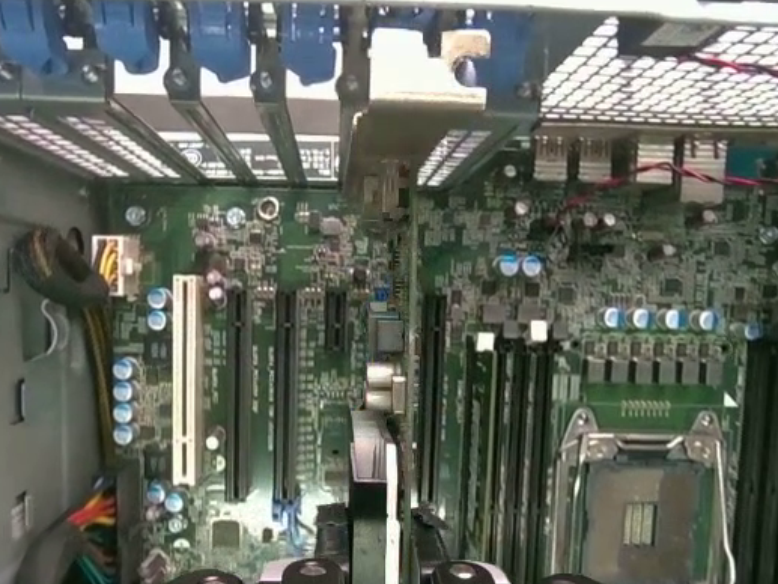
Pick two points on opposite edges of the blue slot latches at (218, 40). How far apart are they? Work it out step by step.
Physical span ≈ 1.2 cm
Edges: (192, 45), (247, 36)
Apparent span = √((247 - 192)² + (45 - 36)²) = 56 px
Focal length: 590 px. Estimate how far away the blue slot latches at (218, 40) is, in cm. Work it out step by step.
Distance from the camera = focal length · physical span / apparent span = 590 · 1.2 / 56 = 12.6 cm
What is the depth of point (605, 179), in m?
0.23
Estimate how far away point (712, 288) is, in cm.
25.5
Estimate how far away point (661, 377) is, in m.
0.25
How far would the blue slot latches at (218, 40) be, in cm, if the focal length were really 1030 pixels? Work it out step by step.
Distance from the camera = focal length · physical span / apparent span = 1030 · 1.2 / 56 = 22.1 cm
